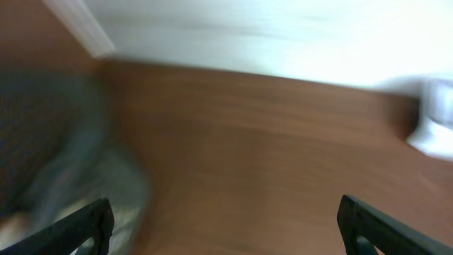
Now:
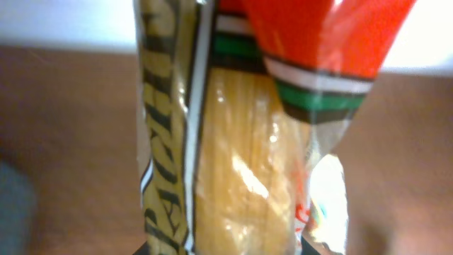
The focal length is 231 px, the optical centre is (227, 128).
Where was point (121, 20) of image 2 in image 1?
[229, 29]
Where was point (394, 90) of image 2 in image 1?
out of view
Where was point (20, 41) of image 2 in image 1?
[144, 52]
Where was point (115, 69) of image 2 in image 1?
[216, 78]
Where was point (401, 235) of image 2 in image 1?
out of view
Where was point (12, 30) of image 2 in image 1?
[140, 43]
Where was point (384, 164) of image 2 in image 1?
out of view
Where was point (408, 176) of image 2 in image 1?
out of view
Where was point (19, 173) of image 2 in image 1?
[128, 168]
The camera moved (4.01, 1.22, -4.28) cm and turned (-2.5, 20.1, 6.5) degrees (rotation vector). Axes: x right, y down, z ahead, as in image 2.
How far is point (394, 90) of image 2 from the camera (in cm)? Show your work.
Same point in image 1: out of view, so can't triangulate
Estimated depth ≈ 76.8 cm
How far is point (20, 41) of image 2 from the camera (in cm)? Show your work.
Same point in image 1: (144, 52)
Lens distortion: small
With the camera's turn undone = (144, 52) rotated by (2.5, -20.1, -6.5) degrees = (20, 39)
Disparity in y = 39 − 41 = -2 px, too small to triangulate
Estimated depth ≈ 50.2 cm
